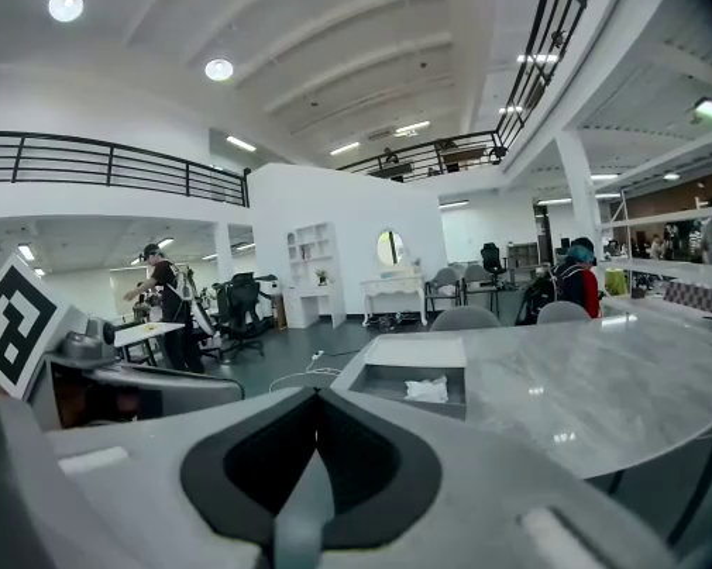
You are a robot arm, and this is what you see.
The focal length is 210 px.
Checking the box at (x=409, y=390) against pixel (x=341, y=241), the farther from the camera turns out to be pixel (x=341, y=241).
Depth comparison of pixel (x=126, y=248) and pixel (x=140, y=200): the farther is pixel (x=126, y=248).
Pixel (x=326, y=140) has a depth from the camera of 5.9 metres.
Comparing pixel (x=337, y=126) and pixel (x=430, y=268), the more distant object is pixel (x=337, y=126).
